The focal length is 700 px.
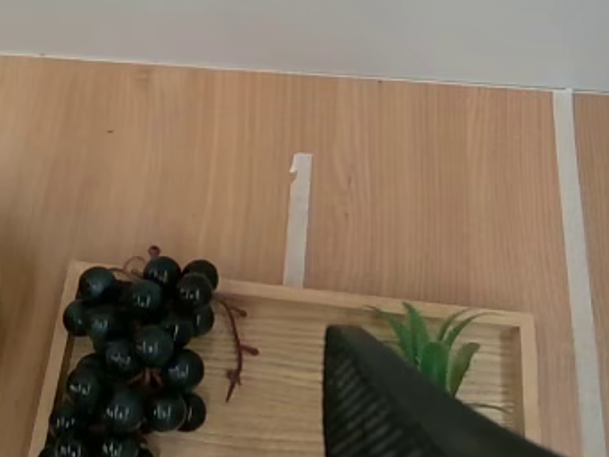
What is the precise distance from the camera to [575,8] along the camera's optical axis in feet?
1.28

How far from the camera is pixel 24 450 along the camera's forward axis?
0.39 m

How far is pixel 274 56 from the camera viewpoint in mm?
453

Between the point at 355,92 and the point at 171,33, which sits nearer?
the point at 171,33

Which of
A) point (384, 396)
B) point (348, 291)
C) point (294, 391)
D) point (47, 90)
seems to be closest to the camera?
point (384, 396)

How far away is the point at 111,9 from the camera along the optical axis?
1.351ft

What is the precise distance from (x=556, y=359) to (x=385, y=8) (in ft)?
0.72

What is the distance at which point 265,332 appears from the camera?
40.7cm

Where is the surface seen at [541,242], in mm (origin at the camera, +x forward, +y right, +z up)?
(440, 140, -7)

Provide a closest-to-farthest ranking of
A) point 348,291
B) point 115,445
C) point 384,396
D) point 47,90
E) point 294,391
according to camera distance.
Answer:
1. point 384,396
2. point 115,445
3. point 294,391
4. point 348,291
5. point 47,90

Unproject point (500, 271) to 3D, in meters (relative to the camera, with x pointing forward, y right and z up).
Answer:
(0.434, 0.114, -0.024)

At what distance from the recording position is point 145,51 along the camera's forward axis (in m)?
0.46

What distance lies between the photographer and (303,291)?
1.313 ft

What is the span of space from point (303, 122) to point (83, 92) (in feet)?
0.50

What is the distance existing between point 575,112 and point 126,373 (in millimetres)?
326

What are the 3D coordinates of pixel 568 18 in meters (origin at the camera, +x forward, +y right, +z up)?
(0.401, 0.147, 0.118)

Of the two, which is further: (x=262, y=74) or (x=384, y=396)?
(x=262, y=74)

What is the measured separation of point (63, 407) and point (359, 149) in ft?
0.78

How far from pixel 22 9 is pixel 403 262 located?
11.33 inches

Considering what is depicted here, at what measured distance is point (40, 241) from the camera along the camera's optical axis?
16.81 inches

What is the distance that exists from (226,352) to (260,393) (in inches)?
1.16

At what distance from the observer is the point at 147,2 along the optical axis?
0.40m

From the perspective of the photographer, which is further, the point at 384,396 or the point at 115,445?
the point at 115,445
